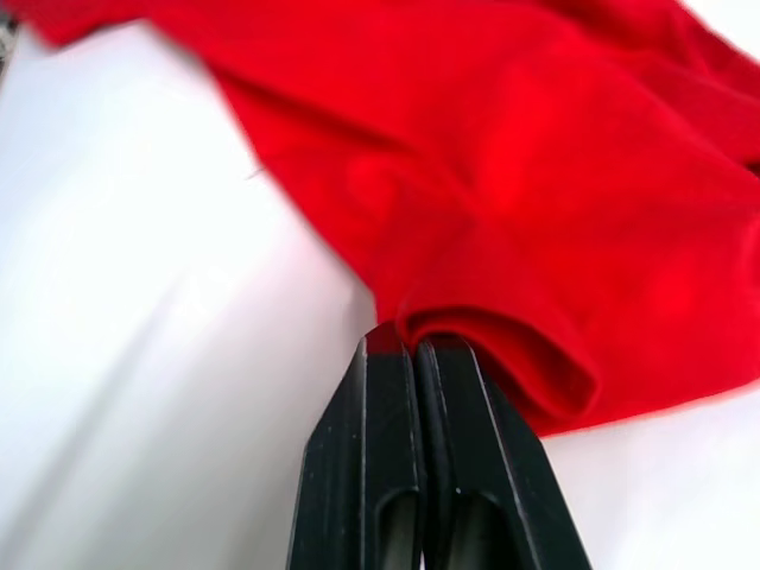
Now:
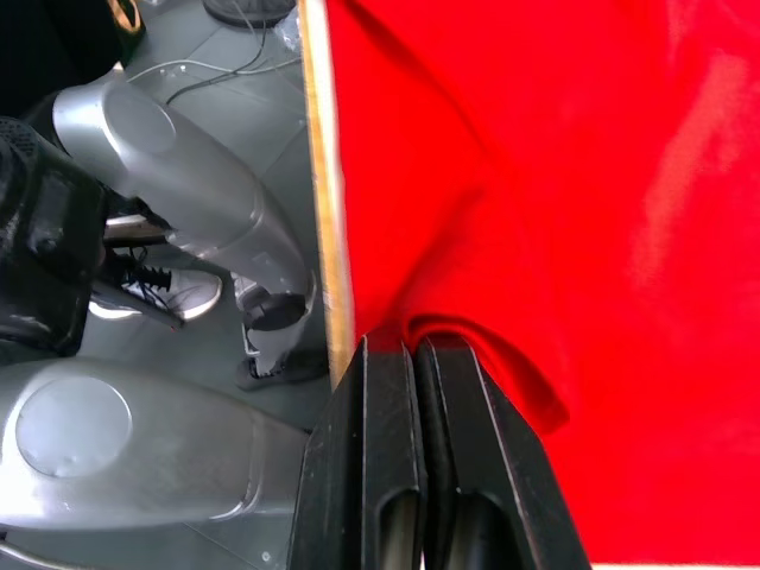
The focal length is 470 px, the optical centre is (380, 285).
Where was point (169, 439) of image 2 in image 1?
out of view
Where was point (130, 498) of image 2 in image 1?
out of view
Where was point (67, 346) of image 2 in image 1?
out of view
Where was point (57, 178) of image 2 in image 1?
out of view
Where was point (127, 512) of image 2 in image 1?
out of view
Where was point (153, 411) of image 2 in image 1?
out of view
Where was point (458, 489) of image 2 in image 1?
on the gripper
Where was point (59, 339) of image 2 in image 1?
out of view
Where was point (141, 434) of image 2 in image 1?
out of view
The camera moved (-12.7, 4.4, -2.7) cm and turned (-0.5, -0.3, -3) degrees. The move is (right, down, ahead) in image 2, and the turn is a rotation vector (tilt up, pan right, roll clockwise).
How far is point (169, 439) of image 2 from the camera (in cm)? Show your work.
Match in image 1: out of view, so can't triangulate
Depth by eye ≈ 28.6 cm
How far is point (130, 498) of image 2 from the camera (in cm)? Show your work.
Match in image 1: out of view, so can't triangulate
Depth by eye ≈ 26.2 cm
